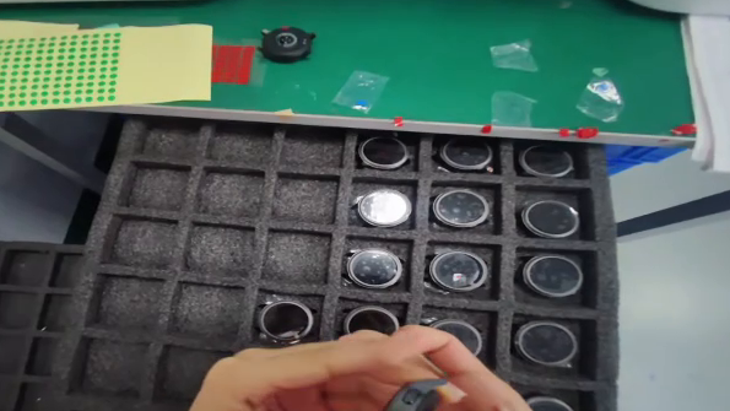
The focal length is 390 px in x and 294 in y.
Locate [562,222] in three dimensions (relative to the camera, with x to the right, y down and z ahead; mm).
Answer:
(156, 21, 359)

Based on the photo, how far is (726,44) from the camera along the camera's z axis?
41.6cm

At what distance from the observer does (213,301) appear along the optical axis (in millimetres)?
313

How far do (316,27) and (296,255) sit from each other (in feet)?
0.914

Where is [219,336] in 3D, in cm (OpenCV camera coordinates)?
(-12.4, 14.8, 30.5)

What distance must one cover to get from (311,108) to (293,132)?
4.1 cm

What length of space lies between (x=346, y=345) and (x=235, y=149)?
0.290 m

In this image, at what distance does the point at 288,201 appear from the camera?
0.355m

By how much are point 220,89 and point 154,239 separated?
189 mm

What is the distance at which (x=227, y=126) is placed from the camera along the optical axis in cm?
37.9

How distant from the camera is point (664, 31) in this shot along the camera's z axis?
425 millimetres

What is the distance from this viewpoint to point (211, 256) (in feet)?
1.071

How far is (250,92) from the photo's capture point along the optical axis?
349 mm

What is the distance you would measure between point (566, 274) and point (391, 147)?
7.85 inches

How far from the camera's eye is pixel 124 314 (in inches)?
11.65

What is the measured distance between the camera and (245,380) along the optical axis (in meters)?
0.136

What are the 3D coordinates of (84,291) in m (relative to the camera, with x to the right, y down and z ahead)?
(-0.234, 0.094, 0.283)
